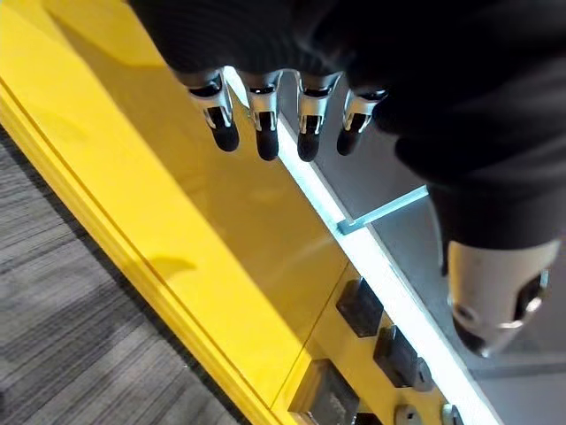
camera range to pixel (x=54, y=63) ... 0.39 m
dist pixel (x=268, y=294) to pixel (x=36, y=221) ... 0.42 m
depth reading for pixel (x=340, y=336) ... 0.61 m
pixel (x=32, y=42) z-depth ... 0.38 m
